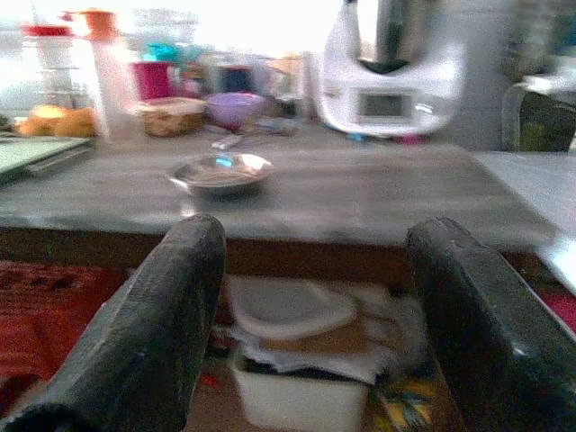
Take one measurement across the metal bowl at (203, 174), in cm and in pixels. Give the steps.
Physical span: about 13.7 cm
Edge pixels: (168, 174), (268, 174)
Span in the image = 268 - 168 = 100 px
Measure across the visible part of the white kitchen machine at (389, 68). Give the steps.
Physical span: about 29.5 cm
Edge pixels: (312, 68), (464, 68)
Span in the image = 464 - 312 = 152 px
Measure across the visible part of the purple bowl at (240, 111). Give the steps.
Physical span: about 11.8 cm
Edge pixels: (210, 111), (259, 111)
Span in the image = 259 - 210 = 49 px
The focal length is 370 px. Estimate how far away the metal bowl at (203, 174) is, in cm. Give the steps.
Distance = focal length * physical span / span in the image = 370 * 13.7 / 100 = 50.7 cm
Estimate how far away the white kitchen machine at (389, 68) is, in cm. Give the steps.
Distance = focal length * physical span / span in the image = 370 * 29.5 / 152 = 71.8 cm
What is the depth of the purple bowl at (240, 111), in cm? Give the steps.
Distance = focal length * physical span / span in the image = 370 * 11.8 / 49 = 89.1 cm
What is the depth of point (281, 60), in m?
0.898
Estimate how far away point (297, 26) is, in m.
0.908
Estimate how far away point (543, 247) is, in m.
0.363
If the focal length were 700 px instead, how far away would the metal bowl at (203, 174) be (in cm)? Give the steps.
Distance = focal length * physical span / span in the image = 700 * 13.7 / 100 = 95.9 cm
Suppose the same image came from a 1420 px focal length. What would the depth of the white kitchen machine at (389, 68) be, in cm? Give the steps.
Distance = focal length * physical span / span in the image = 1420 * 29.5 / 152 = 275.6 cm
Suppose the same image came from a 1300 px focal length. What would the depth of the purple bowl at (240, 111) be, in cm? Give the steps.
Distance = focal length * physical span / span in the image = 1300 * 11.8 / 49 = 313.1 cm
